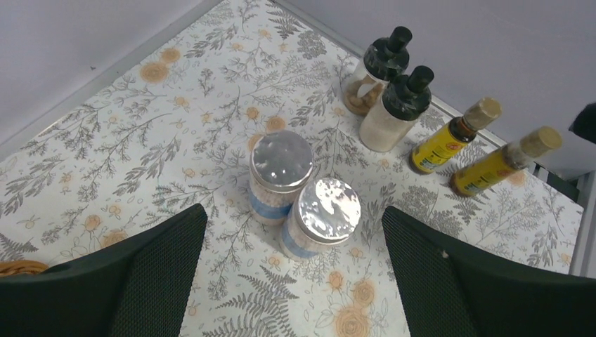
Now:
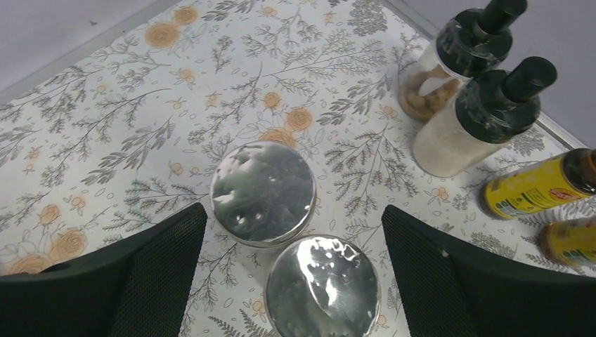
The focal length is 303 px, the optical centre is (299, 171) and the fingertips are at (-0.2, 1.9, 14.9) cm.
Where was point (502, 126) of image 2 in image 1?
[412, 108]
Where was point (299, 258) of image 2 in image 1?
[315, 188]
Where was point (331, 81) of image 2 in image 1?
[293, 94]
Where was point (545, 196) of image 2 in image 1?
[444, 149]
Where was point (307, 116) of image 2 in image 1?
[281, 122]
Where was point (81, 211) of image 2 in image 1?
[118, 216]
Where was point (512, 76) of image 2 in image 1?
[411, 77]
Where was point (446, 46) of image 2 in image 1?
[370, 63]
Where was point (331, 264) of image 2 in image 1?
[332, 190]
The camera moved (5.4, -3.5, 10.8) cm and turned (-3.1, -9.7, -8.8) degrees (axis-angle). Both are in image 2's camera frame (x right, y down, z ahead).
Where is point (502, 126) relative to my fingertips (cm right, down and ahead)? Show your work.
In image 1: (412, 108)
Lens distortion: small
With the camera's turn undone = (412, 108) rotated by (3.1, 9.7, 8.8) degrees = (488, 109)
Disparity in y = 109 - 126 = -17 px
Pixels from centre = 109 - 171 = -62 px
Depth = (focal length * move down - pixels from centre * move ahead) / disparity = (303 * (-3.5) - (-62) * 10.8) / (-17) = (-1060.5 - (-669.6)) / (-17) = -390.9 / (-17) = 23.0 cm
Right of the camera ~ 15.7 cm
Down from the camera ~ -3.5 cm
Offset = (right, down, depth) - fingertips = (15.7, -3.5, 23.0) - (-0.2, 1.9, 14.9) = (15.9, -5.4, 8.1) cm
Between the fingers? no
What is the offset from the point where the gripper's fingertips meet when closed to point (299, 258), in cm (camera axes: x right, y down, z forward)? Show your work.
In image 1: (315, 188)
Lens distortion: small
With the camera's turn undone = (315, 188) rotated by (3.1, 9.7, 8.8) degrees = (366, 178)
Disparity in y = 178 - 258 = -80 px
Pixels from centre = 178 - 171 = 7 px
Depth = (focal length * move down - pixels from centre * move ahead) / disparity = (303 * (-3.5) - 7 * 10.8) / (-80) = (-1060.5 - 75.6) / (-80) = -1136.1 / (-80) = 14.2 cm
Right of the camera = (x - centre x) * depth / focal length = (299 - 299) * 14.2 / 303 = 0.0 cm
Down from the camera = (y - centre y) * depth / focal length = (258 - 171) * 14.2 / 303 = 4.1 cm
Offset = (right, down, depth) - fingertips = (0.0, 4.1, 14.2) - (-0.2, 1.9, 14.9) = (0.2, 2.2, -0.7) cm
Between the fingers? yes
